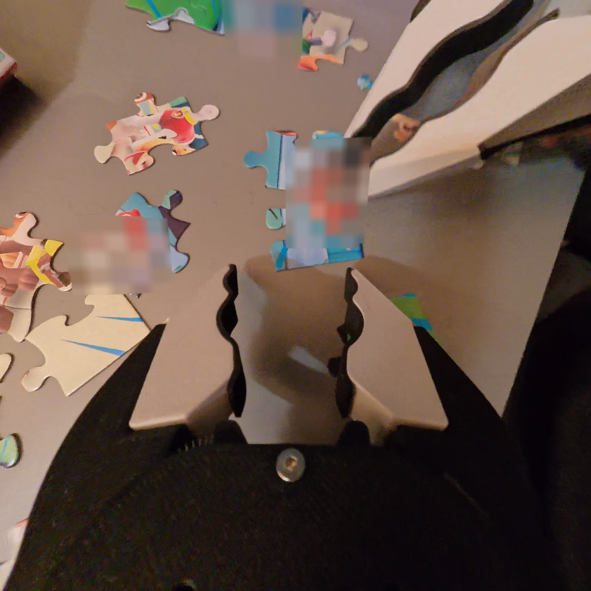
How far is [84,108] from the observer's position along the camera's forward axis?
0.576ft

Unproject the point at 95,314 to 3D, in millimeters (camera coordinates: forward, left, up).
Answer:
(152, 123, -12)

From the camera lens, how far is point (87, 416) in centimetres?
6.2

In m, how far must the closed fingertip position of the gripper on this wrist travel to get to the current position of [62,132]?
0.190

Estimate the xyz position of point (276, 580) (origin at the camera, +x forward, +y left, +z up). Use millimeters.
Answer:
(37, 3, -43)

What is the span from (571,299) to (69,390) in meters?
0.409

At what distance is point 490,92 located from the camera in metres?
0.096

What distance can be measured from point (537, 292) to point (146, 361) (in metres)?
0.232

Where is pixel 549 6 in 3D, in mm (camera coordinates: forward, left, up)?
(98, -101, 114)

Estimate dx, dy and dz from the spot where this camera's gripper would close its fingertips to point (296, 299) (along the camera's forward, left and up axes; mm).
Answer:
(8, 0, -17)

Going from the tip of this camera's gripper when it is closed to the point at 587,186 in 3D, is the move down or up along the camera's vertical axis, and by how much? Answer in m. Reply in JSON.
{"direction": "up", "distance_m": 0.092}

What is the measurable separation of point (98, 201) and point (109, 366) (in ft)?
0.354

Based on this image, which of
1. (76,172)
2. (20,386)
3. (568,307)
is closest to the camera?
(20,386)

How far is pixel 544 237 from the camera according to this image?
0.176 meters

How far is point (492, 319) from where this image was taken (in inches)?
6.48

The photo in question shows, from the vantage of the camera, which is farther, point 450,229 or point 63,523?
point 450,229

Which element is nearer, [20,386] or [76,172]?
[20,386]

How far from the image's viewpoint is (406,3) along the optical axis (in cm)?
20.6

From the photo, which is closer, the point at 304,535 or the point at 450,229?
the point at 304,535

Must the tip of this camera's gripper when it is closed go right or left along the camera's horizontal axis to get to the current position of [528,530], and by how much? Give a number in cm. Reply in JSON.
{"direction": "right", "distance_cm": 4.2}

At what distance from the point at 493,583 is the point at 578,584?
18.4cm

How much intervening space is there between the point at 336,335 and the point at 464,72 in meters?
0.157

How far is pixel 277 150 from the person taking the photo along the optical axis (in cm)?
17.8

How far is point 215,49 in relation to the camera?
0.190 metres

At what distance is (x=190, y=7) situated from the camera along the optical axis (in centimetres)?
19.4

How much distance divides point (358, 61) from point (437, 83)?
102 mm

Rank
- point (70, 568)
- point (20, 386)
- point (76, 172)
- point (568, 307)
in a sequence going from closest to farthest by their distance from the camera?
1. point (70, 568)
2. point (20, 386)
3. point (76, 172)
4. point (568, 307)
